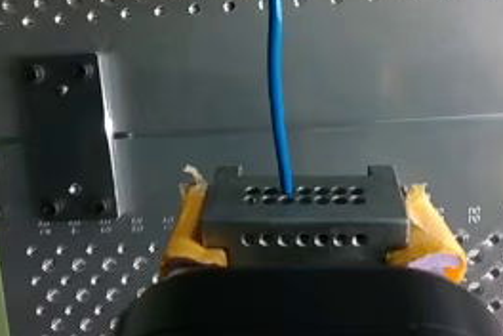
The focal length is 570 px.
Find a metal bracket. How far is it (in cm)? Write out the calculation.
Pixel: (67, 140)
Edge pixels: (56, 57), (80, 218)
Size in pixels = √((80 - 56)² + (218 - 57)²) = 163 px
Physical size ≈ 9.7 cm
Distance = focal length × physical size / size in pixels = 570 × 9.7 / 163 = 33.9 cm
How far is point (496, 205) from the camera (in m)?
0.32
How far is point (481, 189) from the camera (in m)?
0.32
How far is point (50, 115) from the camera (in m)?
0.34
